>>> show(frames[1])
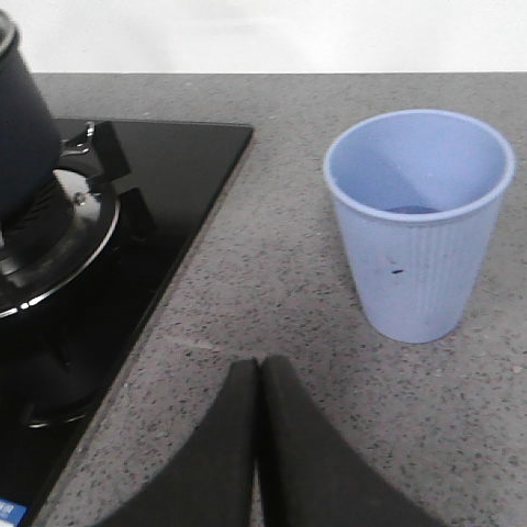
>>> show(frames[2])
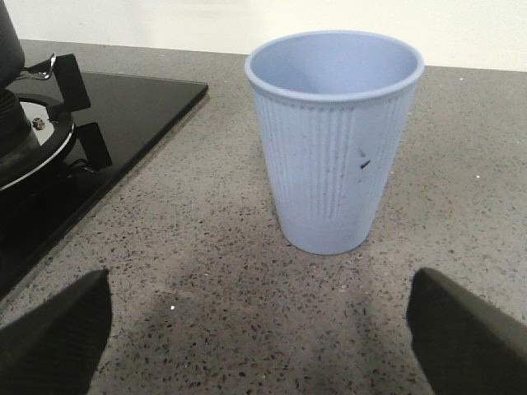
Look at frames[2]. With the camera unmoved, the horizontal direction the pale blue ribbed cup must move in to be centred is left.
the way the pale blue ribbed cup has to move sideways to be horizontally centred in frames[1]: left.
